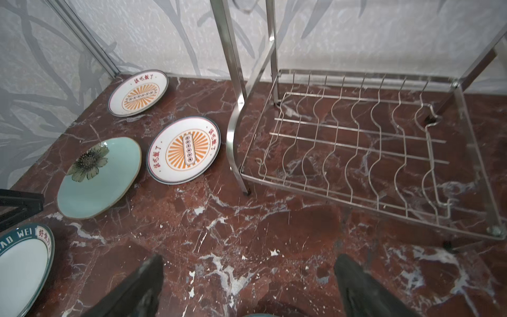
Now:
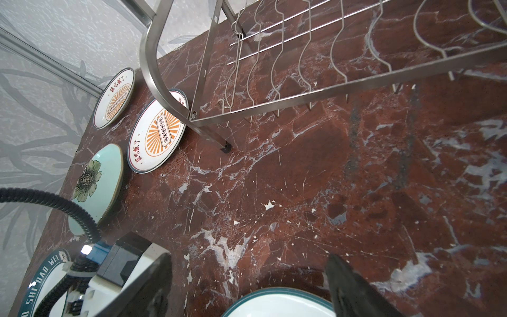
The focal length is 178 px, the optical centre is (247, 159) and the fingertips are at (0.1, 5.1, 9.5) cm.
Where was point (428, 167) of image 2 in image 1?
[382, 263]
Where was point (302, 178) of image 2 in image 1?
[303, 240]
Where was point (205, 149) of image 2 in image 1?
[227, 184]
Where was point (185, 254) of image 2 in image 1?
[190, 271]
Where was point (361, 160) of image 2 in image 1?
[344, 243]
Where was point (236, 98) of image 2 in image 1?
[262, 153]
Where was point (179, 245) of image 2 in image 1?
[186, 261]
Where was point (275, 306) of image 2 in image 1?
out of view
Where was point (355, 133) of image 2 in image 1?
[344, 222]
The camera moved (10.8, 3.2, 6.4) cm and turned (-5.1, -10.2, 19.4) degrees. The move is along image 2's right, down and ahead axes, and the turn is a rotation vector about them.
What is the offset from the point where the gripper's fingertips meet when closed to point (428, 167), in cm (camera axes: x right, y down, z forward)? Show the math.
Same point in image 1: (382, 263)
Lens distortion: small, but non-square pixels can throw off triangulation
Depth ≈ 16.1 cm
Right of the camera = (x − centre x) × depth ÷ focal length = (428 − 247) × 16.1 ÷ 178 = 16.4 cm
Down from the camera = (y − centre y) × depth ÷ focal length = (167 − 159) × 16.1 ÷ 178 = 0.7 cm
Offset = (right, down, depth) − fingertips = (16.4, 0.7, 16.1) − (0.1, 5.1, 9.5) = (16.3, -4.4, 6.6) cm
Is that point where the fingertips would close? no
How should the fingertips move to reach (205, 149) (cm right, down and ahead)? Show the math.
Same point in image 1: (227, 184)
Lens distortion: small
With the camera's turn undone = (227, 184) rotated by (5.1, 10.2, -19.4) degrees = (265, 168)
Parallax in x = 265 − 205 = 60 px
Pixels from centre = 265 − 247 = 18 px
Depth = (focal length × move right − pixels from centre × move ahead) ÷ parallax = (178 × 10.8 − 18 × 6.4) ÷ 60 = (1922.4 − 115.2) ÷ 60 = 1807.2 ÷ 60 = 30.1 cm
Right of the camera = (x − centre x) × depth ÷ focal length = (205 − 247) × 30.1 ÷ 178 = -7.1 cm
Down from the camera = (y − centre y) × depth ÷ focal length = (149 − 159) × 30.1 ÷ 178 = -1.7 cm
Offset = (right, down, depth) − fingertips = (-7.1, -1.7, 30.1) − (0.1, 5.1, 9.5) = (-7.2, -6.8, 20.6) cm
Is that point where the fingertips would close? no
